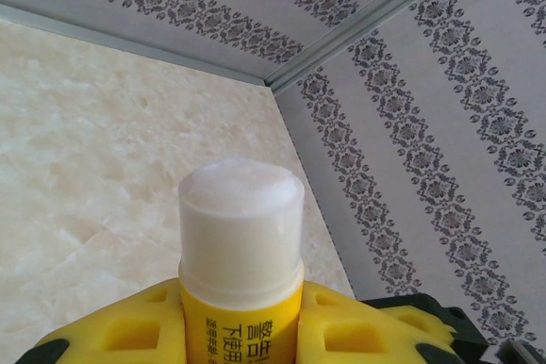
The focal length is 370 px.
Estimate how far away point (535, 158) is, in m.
0.59
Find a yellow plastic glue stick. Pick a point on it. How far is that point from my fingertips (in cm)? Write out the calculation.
Where the fingertips would meet: at (241, 302), depth ≈ 9.4 cm
Yellow plastic glue stick: at (240, 206), depth ≈ 6.4 cm
Forward = object depth − fingertip depth = 6.4 − 9.4 = -3.0 cm
Right of the fingertips ≈ 0.0 cm
Down from the fingertips ≈ -2.8 cm
Straight-line distance = √(forward² + right² + down²) = √((-3.0)² + 0.0² + (-2.8)²) = 4.1 cm
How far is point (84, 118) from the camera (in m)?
0.43
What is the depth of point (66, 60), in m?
0.45
